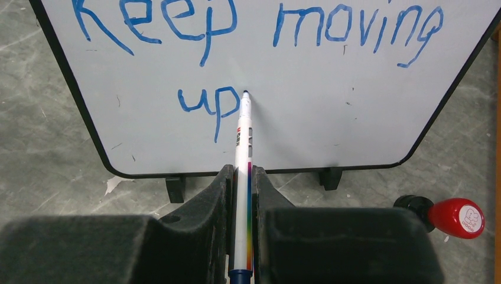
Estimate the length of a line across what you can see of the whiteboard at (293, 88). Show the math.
True span ≈ 29.5 cm
Edge pixels: (70, 88), (453, 88)
Apparent span = 453 - 70 = 383 px
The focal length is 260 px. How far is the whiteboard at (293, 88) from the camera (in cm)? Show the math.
Depth = focal length * true span / apparent span = 260 * 29.5 / 383 = 20.0 cm
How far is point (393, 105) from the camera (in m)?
0.22
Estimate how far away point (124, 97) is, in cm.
18.7
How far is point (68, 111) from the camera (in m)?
0.27
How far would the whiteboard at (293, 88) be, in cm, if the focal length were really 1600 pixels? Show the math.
Depth = focal length * true span / apparent span = 1600 * 29.5 / 383 = 123.2 cm
